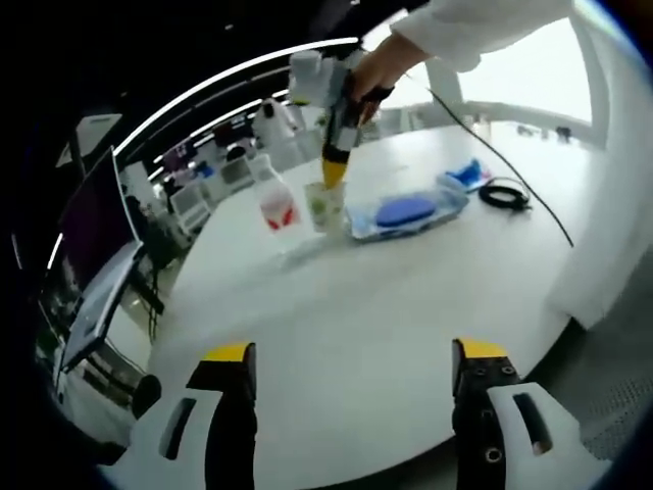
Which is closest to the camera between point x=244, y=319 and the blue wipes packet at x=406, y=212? point x=244, y=319
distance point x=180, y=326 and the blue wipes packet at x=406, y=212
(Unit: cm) around 47 centimeters
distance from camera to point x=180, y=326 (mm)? around 296 millimeters
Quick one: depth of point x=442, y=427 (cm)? around 12 centimeters
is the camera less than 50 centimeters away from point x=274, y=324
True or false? true
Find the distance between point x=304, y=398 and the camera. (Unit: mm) around 172 millimeters
